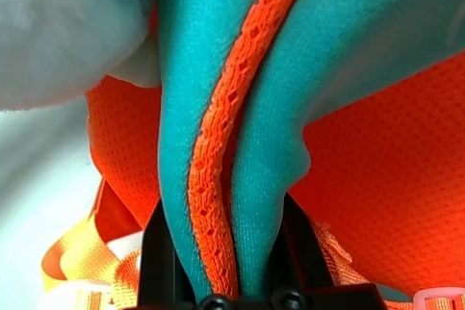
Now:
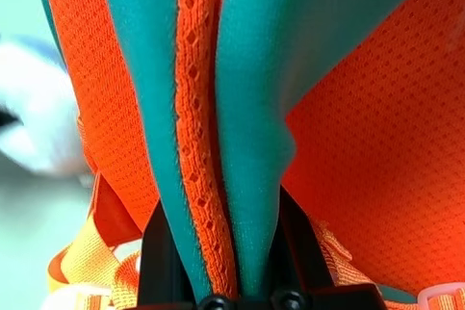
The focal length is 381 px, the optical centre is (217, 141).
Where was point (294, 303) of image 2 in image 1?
on the gripper
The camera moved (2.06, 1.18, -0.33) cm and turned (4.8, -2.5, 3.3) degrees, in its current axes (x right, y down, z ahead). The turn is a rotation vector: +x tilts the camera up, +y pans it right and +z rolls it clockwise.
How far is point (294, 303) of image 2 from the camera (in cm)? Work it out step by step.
Match in image 1: it moves with the camera, so can't triangulate
Depth ≈ 7.5 cm
